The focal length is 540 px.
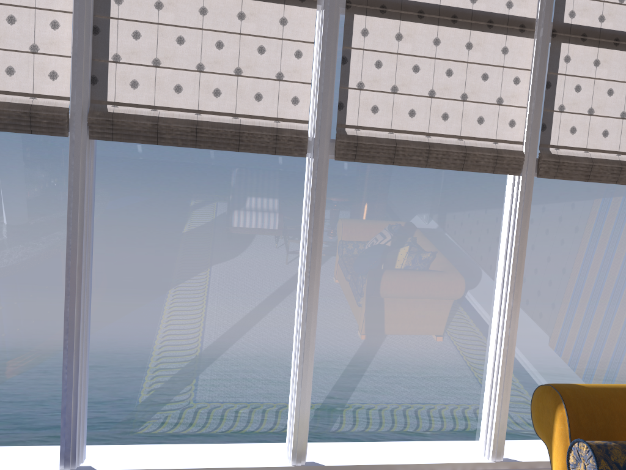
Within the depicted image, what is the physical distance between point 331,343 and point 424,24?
22.6 metres

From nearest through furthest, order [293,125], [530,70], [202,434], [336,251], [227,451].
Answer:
[293,125] → [530,70] → [227,451] → [202,434] → [336,251]

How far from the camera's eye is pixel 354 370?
25.5 m

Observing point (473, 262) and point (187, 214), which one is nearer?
point (187, 214)

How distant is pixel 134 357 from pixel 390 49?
2225 cm

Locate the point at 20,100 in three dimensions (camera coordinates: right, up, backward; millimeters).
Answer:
(-1821, 841, -3246)

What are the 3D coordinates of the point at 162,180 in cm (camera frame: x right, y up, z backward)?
(-743, 278, -2491)

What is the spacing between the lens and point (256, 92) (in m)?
3.49

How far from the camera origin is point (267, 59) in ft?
11.4

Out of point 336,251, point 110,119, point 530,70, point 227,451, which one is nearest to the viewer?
point 110,119

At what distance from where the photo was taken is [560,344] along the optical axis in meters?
26.2

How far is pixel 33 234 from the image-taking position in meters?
22.3

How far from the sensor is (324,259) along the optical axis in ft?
84.9

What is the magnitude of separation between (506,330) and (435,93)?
1775mm

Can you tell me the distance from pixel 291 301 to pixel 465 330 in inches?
335

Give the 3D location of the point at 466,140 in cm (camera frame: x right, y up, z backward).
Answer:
(98, 70, -378)

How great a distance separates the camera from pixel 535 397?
2543 millimetres

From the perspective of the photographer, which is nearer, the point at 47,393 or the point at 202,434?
the point at 47,393

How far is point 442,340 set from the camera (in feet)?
85.7

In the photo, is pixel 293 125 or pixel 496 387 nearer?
pixel 293 125

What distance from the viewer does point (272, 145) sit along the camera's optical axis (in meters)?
3.51

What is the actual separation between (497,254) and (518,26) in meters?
24.2

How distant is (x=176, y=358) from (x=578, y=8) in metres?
22.5
